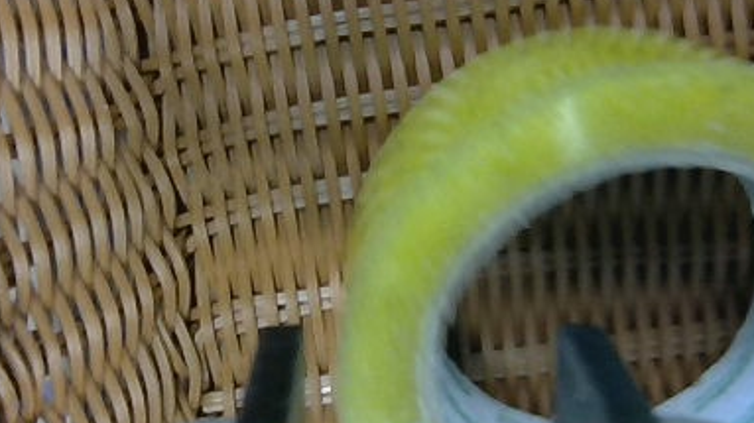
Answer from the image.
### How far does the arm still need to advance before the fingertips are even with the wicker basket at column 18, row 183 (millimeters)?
20 millimeters.

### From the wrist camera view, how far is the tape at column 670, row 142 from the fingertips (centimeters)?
5.6 centimeters.

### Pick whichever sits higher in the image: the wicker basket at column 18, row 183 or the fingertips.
The wicker basket at column 18, row 183.

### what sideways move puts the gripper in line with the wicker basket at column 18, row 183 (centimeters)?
Left: 7.8 centimeters.

